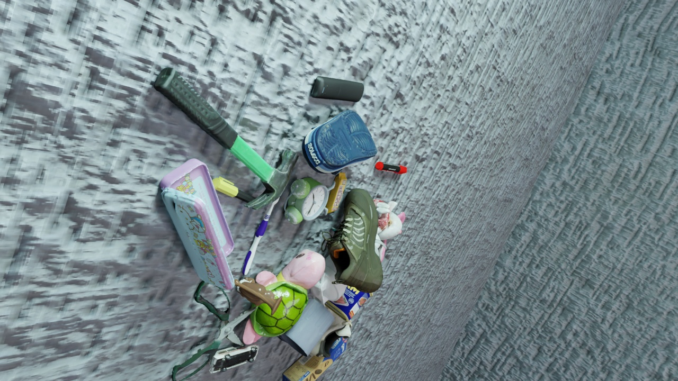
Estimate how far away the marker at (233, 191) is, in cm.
82.7
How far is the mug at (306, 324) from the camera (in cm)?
112.5
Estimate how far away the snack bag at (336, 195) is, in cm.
107.5
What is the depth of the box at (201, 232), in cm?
75.7
